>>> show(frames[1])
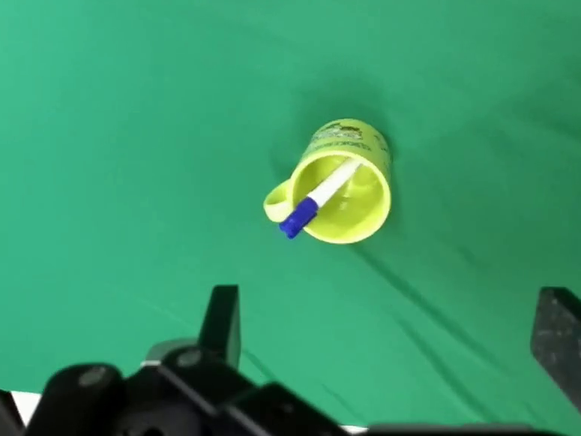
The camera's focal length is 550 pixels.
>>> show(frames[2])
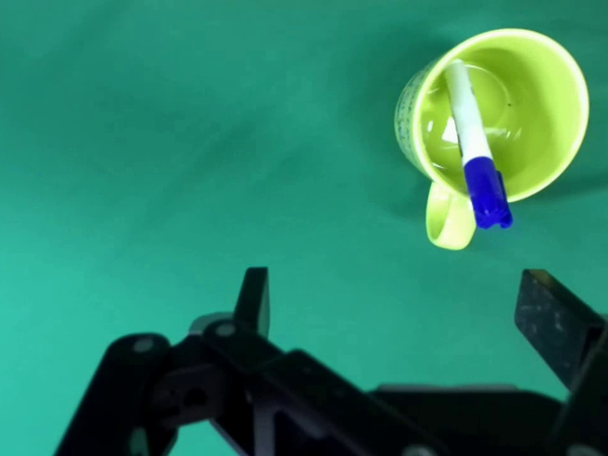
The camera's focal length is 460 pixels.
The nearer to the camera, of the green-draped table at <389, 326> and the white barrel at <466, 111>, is the white barrel.
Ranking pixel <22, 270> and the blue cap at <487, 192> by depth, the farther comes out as pixel <22, 270>.
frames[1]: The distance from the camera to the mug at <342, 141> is forty-eight centimetres.
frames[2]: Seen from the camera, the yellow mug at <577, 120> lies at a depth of twenty-three centimetres.
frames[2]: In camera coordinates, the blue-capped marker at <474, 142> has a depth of twenty-five centimetres.
